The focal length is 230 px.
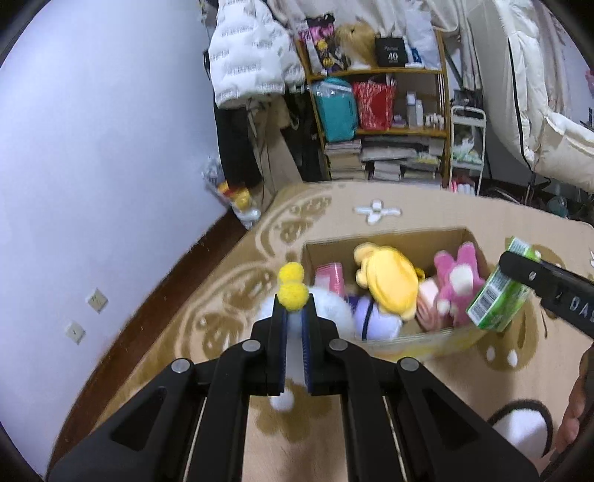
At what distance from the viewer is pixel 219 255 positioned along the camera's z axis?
134.4cm

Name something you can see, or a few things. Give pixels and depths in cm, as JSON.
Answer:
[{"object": "pink plush", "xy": [454, 281], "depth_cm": 22.9}, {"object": "yellow plush", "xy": [389, 281], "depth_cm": 25.5}, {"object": "white fluffy toy", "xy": [323, 307], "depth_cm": 12.9}]

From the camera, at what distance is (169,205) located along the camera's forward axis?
1.04m

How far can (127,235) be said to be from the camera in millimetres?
864

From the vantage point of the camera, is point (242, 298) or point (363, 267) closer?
point (363, 267)

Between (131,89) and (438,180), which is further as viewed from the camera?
(438,180)

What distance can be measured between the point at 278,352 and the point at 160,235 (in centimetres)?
116.8

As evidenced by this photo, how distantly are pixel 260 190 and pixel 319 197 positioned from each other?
0.68 meters

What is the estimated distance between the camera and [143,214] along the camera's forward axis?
92.1 cm

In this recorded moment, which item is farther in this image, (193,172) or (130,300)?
(193,172)

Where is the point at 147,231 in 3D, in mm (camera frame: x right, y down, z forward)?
(-714, -53, 958)

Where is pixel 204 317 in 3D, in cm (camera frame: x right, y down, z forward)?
(-16.7, 14.1, 39.0)

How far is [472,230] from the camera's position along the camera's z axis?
15.29 inches

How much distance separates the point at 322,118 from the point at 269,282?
3.044 ft

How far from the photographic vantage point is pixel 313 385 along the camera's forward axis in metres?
0.07

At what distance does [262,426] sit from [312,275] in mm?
233

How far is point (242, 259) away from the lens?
1.665ft

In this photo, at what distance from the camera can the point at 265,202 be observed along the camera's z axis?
129.8 centimetres
